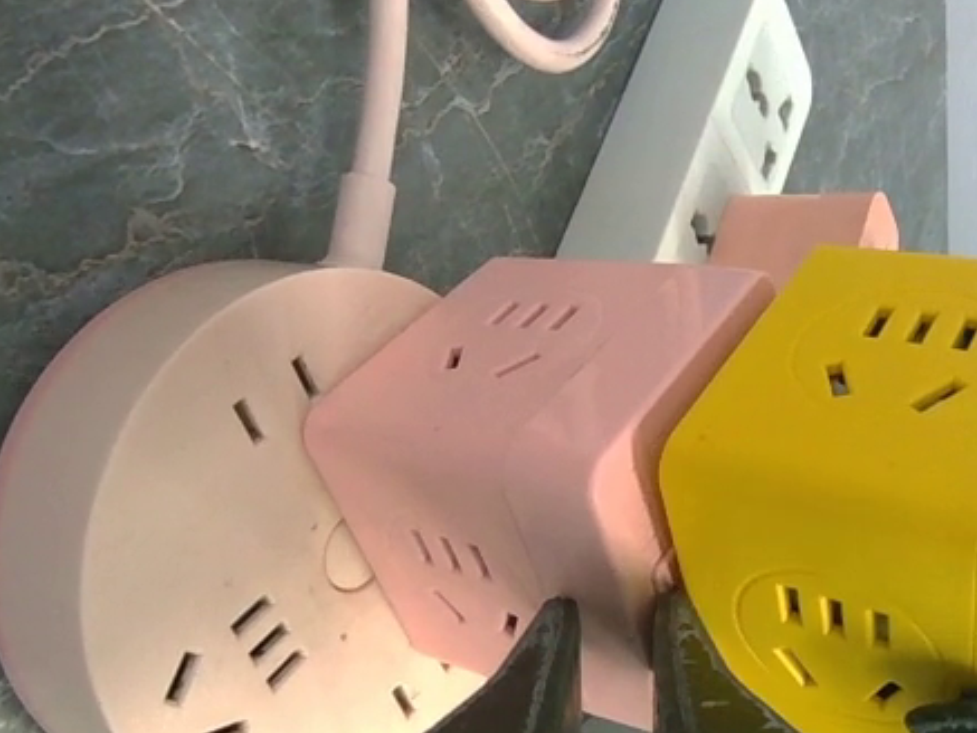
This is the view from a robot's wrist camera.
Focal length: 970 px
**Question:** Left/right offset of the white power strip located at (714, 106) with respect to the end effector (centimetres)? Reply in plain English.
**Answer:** 2.7 centimeters right.

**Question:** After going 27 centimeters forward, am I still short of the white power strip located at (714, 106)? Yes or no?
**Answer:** No

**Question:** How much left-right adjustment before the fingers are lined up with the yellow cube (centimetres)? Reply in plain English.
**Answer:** Roughly 3.9 centimeters right for the yellow cube.

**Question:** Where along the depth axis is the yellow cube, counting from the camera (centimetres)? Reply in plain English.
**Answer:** Roughly 12.0 centimeters from the viewpoint.

